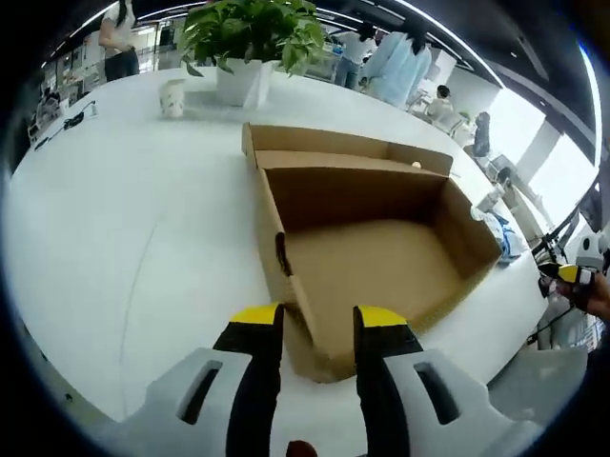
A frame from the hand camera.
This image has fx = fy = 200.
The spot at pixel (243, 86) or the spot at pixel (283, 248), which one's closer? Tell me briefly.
Should be the spot at pixel (283, 248).
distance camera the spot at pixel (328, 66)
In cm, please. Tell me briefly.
That's 234 cm.
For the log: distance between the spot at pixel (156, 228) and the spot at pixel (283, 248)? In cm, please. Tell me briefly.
17 cm
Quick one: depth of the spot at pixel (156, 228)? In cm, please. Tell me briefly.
The spot at pixel (156, 228) sits about 18 cm away.
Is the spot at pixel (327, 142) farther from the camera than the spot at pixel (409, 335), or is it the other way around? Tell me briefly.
My answer is the spot at pixel (327, 142).
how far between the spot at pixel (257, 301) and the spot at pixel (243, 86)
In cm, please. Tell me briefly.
My estimate is 44 cm.
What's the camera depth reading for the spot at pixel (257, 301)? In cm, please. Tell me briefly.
Close to 17 cm.
